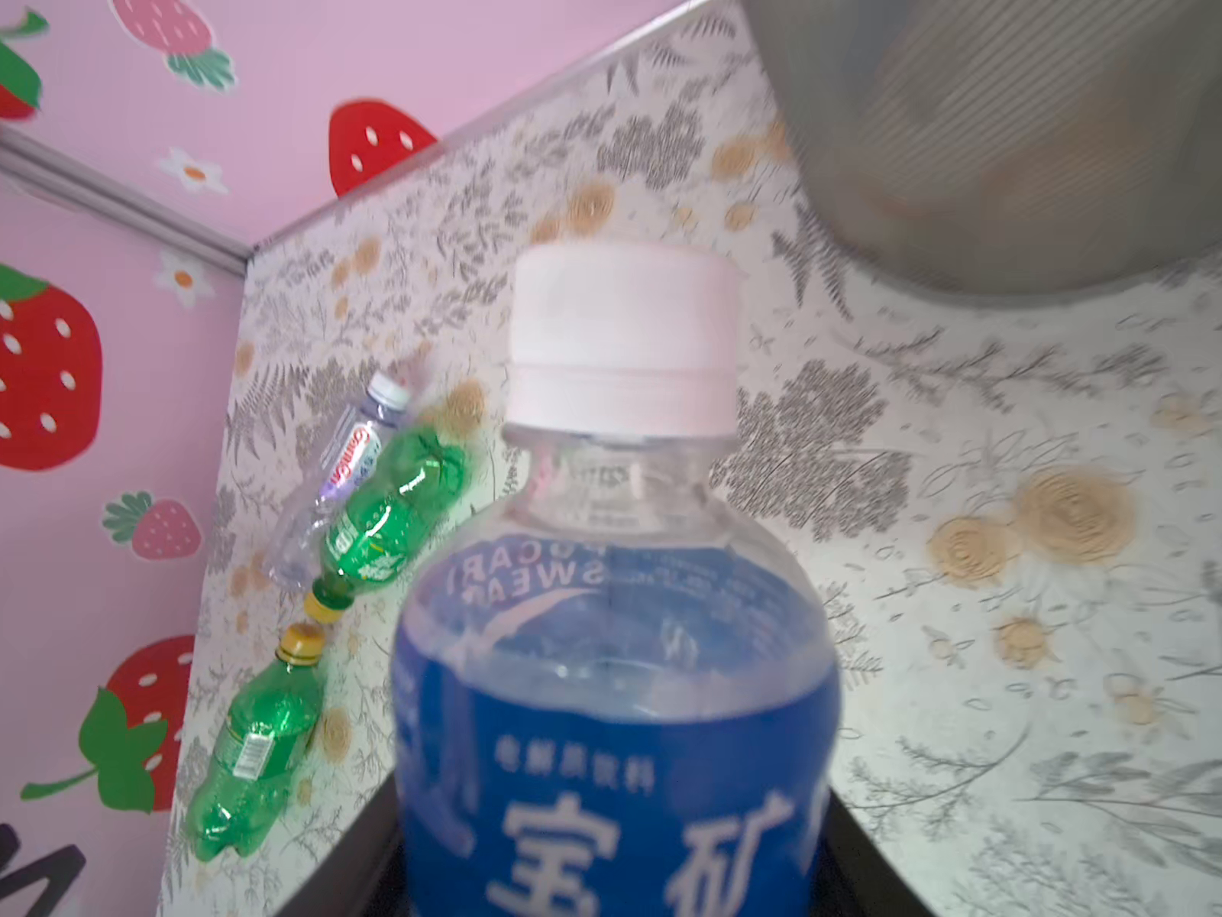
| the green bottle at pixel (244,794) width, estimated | 6.0 cm |
